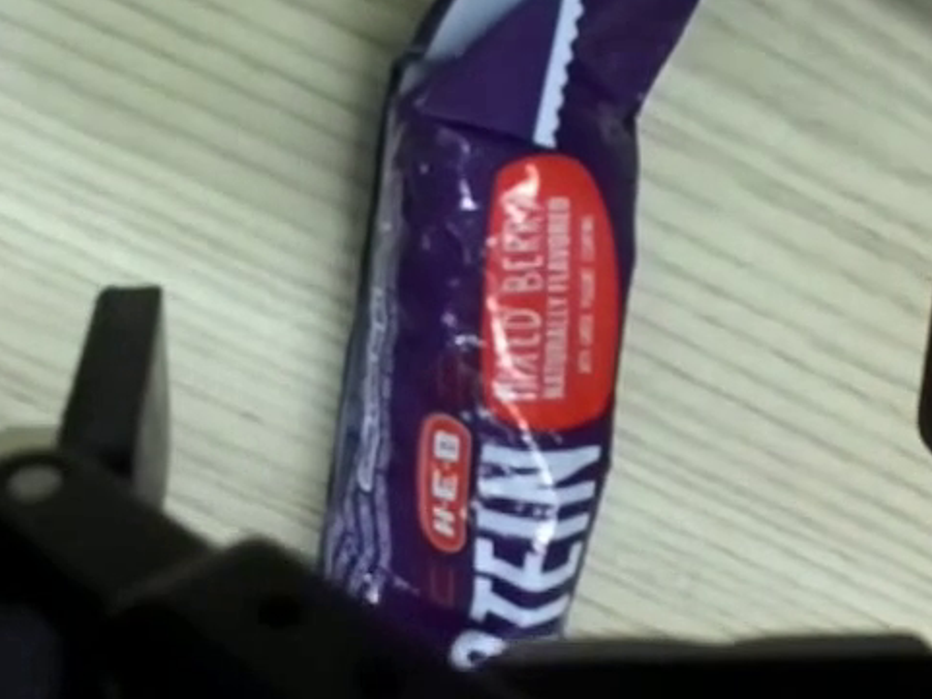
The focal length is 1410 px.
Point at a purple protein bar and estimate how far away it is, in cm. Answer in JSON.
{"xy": [471, 459], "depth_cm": 19.1}
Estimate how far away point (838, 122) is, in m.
0.21
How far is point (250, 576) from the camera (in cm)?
9.4
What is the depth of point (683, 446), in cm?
22.7
